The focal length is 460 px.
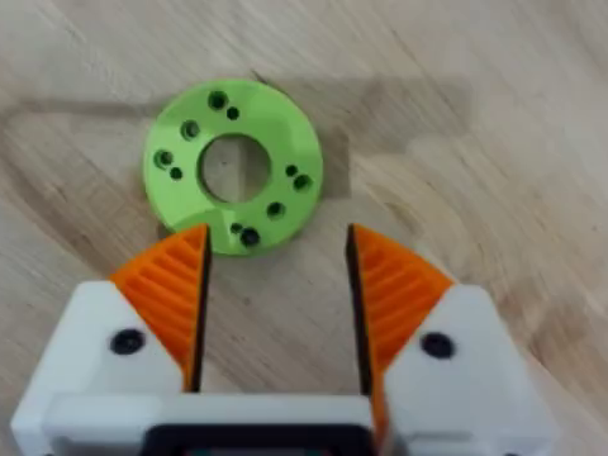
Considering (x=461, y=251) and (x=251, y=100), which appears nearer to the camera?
(x=251, y=100)

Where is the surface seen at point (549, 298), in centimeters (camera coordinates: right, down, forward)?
(14.9, 4.3, 29.5)

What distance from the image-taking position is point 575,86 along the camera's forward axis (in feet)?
0.881

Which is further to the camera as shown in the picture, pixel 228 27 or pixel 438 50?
pixel 438 50

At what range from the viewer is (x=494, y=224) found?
0.278 metres

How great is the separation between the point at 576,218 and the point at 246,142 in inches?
7.90

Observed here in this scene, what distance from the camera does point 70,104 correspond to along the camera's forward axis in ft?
0.739

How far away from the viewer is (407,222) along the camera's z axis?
26.9 centimetres

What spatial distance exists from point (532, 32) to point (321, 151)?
13.1cm

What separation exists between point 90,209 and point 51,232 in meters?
0.024

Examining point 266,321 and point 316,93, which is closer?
point 316,93

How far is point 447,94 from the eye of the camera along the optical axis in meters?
0.257

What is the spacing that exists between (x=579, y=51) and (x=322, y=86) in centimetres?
14.5

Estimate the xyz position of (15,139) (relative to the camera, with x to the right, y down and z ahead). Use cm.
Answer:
(-14.6, -4.5, 22.4)

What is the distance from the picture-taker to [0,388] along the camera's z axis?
25.0 cm

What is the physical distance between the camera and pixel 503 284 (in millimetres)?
287

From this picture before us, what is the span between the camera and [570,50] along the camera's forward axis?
0.264 metres
